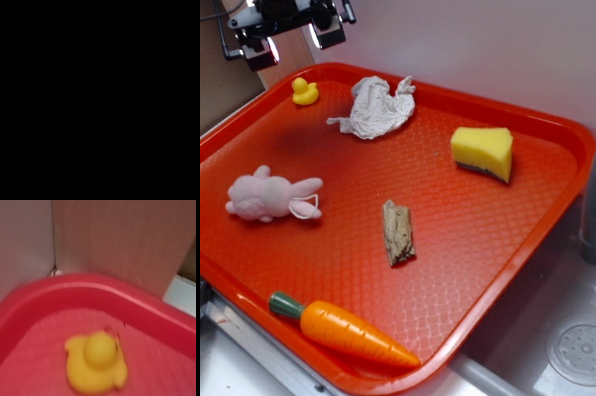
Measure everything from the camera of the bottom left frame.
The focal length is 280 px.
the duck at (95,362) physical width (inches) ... 1.2
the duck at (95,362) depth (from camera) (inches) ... 5.6
